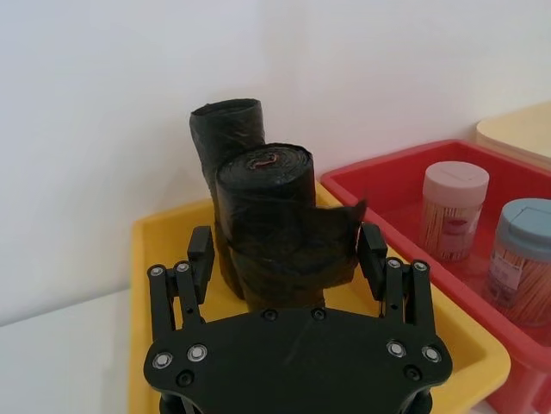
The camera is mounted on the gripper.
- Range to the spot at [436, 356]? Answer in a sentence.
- In this image, the depth of the spot at [436, 356] is roughly 10.5 cm.
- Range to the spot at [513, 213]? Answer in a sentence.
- In this image, the depth of the spot at [513, 213] is roughly 24.2 cm.
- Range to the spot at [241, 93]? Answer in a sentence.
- In this image, the depth of the spot at [241, 93] is roughly 28.8 cm.
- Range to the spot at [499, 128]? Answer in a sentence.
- In this image, the depth of the spot at [499, 128] is roughly 41.6 cm.
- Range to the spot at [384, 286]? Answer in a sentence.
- In this image, the depth of the spot at [384, 286] is roughly 14.7 cm.
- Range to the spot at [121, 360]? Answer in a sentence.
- In this image, the depth of the spot at [121, 360] is roughly 27.0 cm.
